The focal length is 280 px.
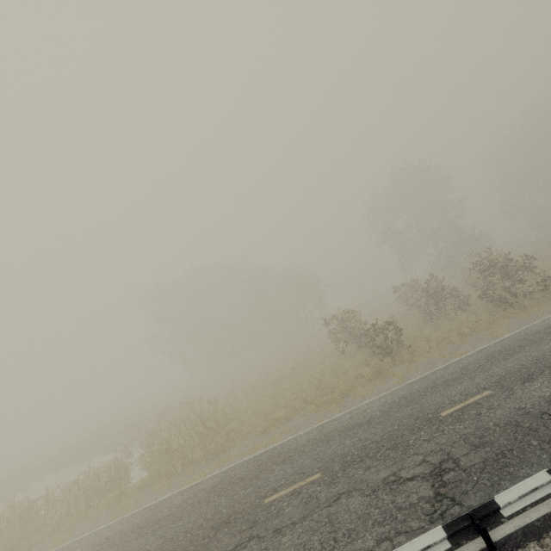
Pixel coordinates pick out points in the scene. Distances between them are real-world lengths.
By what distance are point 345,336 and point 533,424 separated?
1525 centimetres

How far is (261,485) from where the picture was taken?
881cm

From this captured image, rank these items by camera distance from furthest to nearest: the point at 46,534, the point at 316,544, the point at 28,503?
the point at 28,503 → the point at 46,534 → the point at 316,544

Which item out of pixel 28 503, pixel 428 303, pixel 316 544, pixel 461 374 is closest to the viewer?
pixel 316 544

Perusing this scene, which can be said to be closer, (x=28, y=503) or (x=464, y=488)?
(x=464, y=488)

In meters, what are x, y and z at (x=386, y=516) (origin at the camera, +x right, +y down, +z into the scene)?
(2.34, 5.11, 5.82)

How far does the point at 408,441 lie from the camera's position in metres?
7.88

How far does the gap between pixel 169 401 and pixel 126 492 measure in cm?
2530

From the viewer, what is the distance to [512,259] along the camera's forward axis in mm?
16500

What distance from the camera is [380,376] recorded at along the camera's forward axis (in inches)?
574

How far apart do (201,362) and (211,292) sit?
1342 cm

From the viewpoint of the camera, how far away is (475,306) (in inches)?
747

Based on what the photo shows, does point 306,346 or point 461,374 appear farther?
point 306,346

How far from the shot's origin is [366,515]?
19.9 feet

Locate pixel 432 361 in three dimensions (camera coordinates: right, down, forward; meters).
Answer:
(7.82, 4.26, 13.70)

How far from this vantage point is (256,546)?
6.45 m

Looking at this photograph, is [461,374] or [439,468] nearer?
[439,468]

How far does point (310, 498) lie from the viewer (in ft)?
23.9

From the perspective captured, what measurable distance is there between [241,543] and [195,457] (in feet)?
23.3

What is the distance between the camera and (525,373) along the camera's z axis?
8766 mm
